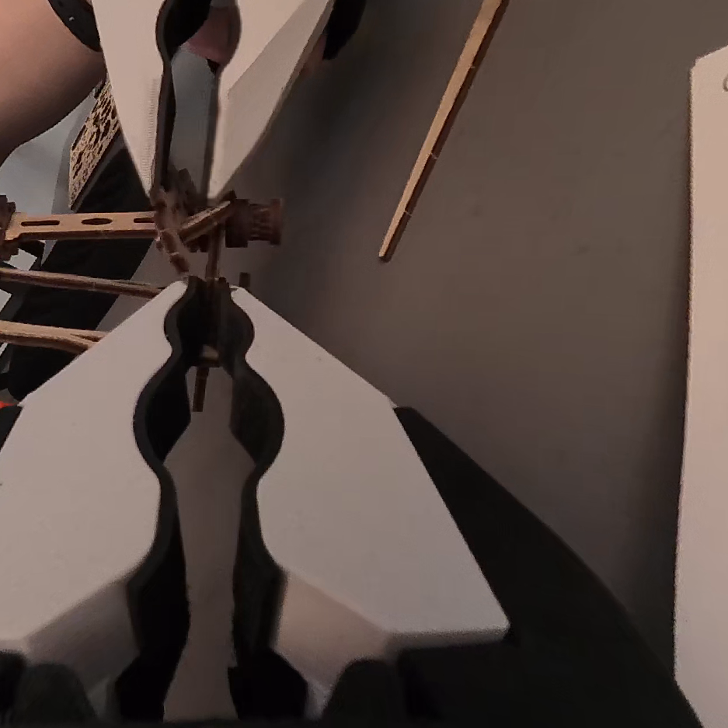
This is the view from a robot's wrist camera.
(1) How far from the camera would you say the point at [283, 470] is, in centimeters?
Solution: 8.4 cm
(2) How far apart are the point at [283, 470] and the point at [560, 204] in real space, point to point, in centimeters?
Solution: 9.7 cm
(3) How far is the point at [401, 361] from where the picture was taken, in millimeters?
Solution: 164 mm
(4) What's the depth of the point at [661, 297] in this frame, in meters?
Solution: 0.127 m
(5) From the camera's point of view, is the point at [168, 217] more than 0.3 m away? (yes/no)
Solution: no
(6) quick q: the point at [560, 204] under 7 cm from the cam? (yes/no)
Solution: no
